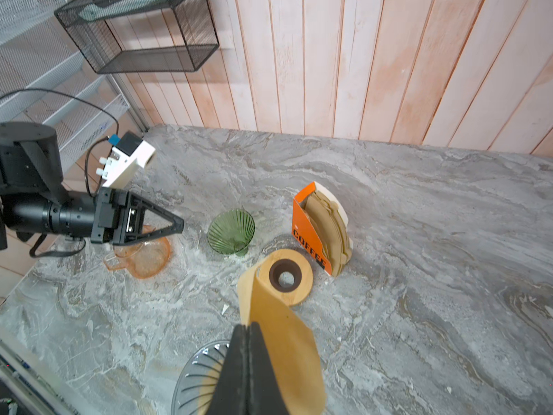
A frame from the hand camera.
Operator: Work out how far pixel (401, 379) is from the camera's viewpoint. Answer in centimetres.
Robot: 36.5 cm
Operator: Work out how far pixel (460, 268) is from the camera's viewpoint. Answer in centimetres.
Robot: 44.2 cm
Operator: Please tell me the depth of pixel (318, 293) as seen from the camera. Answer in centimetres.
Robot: 43.8 cm
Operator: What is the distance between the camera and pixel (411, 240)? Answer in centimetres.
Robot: 47.7 cm
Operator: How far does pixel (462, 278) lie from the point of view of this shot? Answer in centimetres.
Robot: 43.3 cm
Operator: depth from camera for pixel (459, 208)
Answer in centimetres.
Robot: 50.4 cm
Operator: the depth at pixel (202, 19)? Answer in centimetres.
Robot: 51.7 cm
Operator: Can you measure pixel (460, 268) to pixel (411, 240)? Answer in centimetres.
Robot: 7.9 cm
